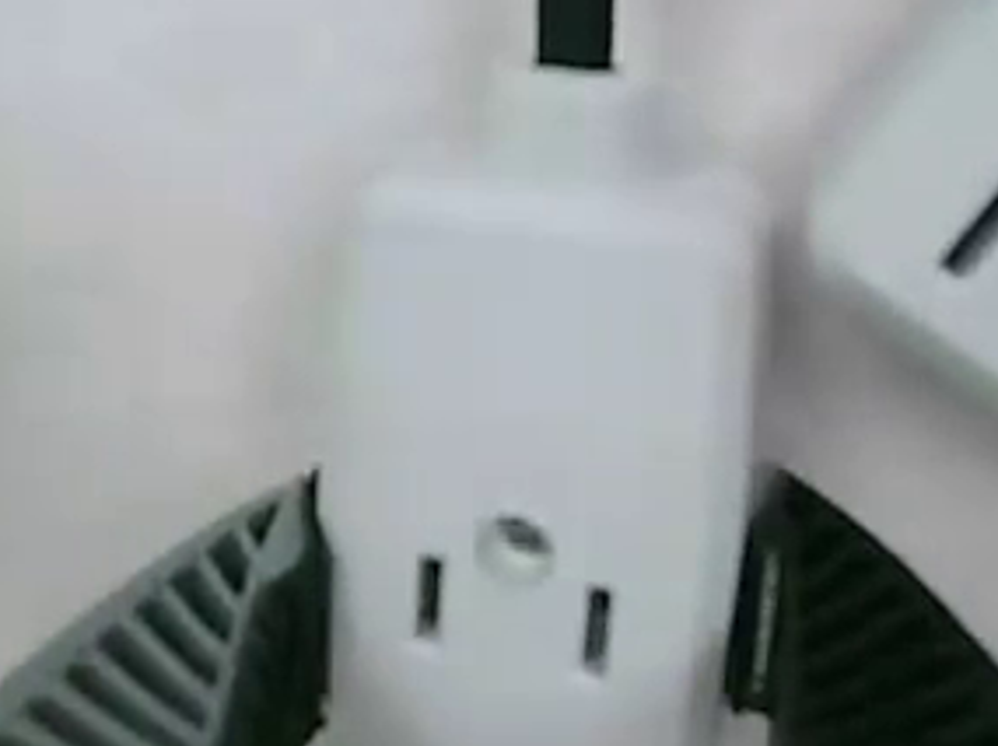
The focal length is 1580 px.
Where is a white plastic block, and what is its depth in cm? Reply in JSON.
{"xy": [537, 457], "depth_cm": 10.4}
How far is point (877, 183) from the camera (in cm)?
11.2
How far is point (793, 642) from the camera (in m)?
0.101
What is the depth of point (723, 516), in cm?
10.3
